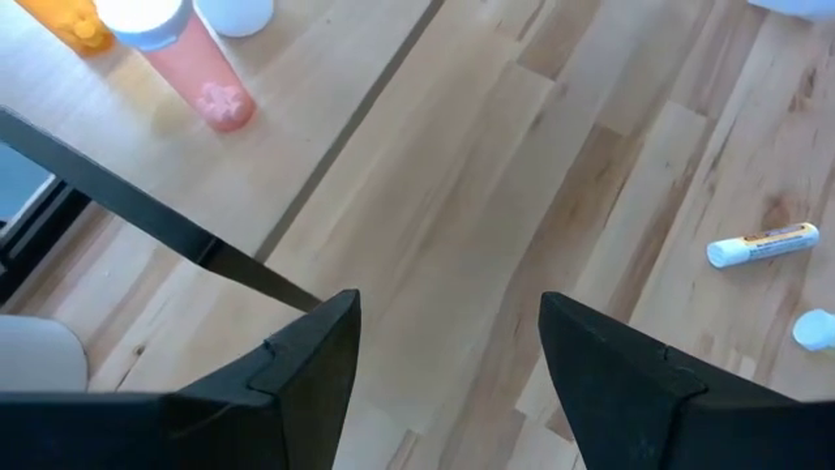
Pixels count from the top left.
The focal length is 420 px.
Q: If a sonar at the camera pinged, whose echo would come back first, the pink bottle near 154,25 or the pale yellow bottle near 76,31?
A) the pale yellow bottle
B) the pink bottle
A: B
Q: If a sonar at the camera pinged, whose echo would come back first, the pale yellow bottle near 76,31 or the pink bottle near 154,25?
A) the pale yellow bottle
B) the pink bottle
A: B
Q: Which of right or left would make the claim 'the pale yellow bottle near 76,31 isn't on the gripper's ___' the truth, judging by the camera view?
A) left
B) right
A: B
